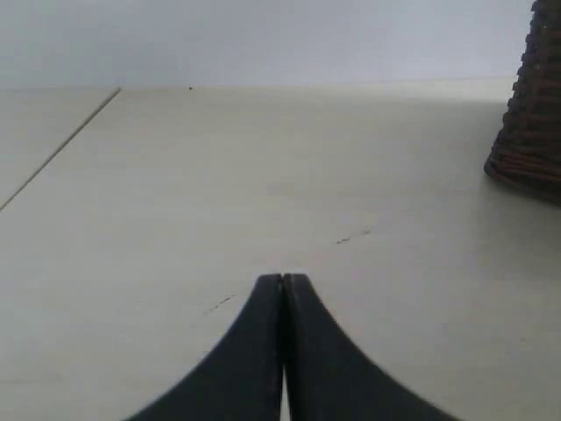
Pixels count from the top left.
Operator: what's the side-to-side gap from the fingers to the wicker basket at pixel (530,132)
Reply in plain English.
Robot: In the left-right direction, the wicker basket at pixel (530,132) is displaced from the claw by 22.8 centimeters right.
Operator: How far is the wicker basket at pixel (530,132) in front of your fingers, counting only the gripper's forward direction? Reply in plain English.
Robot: For the fingertips to be even with the wicker basket at pixel (530,132), the arm must advance 29.0 centimeters.
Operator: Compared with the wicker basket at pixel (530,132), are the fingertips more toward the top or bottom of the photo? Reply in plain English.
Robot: The fingertips are closer to the bottom edge than the wicker basket at pixel (530,132).
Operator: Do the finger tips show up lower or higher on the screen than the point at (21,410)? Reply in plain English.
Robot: In the frame, the finger tips appear higher than the point at (21,410).
